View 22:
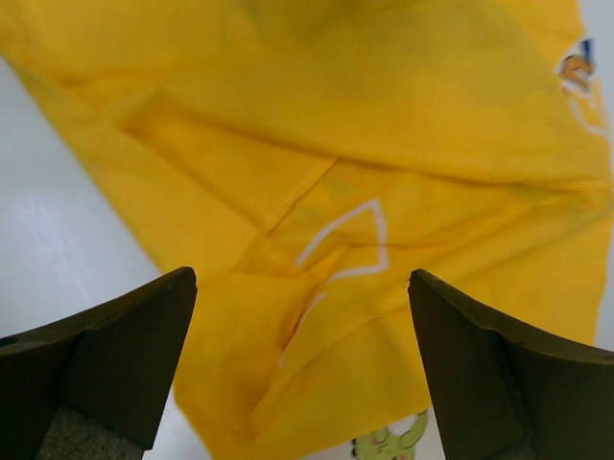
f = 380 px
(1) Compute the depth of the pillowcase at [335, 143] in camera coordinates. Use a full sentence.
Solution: Along the camera's viewing axis, the pillowcase at [335, 143] is 0.302 m out.
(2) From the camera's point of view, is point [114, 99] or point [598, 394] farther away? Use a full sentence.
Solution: Checking point [598, 394] against point [114, 99], the farther from the camera turns out to be point [114, 99].
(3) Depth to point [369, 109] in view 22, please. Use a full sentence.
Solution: Measured from the camera, point [369, 109] in view 22 is 0.311 m away.
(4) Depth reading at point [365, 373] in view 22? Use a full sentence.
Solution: In camera coordinates, point [365, 373] in view 22 has a depth of 0.235 m.
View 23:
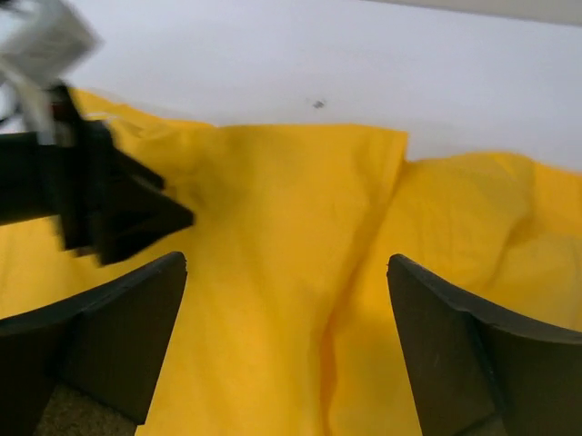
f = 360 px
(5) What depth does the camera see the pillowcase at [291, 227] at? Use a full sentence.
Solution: Along the camera's viewing axis, the pillowcase at [291, 227] is 0.274 m out.
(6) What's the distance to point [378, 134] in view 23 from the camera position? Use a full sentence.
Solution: The z-distance from the camera to point [378, 134] in view 23 is 0.280 m.
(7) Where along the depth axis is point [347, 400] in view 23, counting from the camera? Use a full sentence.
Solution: The estimated depth of point [347, 400] in view 23 from the camera is 0.250 m.
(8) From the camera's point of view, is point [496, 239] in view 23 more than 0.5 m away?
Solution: No
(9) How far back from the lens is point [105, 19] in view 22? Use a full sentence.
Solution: The estimated depth of point [105, 19] in view 22 from the camera is 0.288 m.
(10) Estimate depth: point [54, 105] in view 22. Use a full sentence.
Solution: The estimated depth of point [54, 105] in view 22 from the camera is 0.284 m.
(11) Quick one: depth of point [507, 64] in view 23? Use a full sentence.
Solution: From the lens, point [507, 64] in view 23 is about 0.358 m away.
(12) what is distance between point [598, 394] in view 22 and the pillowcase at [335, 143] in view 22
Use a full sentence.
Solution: distance from point [598, 394] in view 22 to the pillowcase at [335, 143] in view 22 is roughly 0.268 m
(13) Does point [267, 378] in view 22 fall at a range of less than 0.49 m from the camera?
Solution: Yes
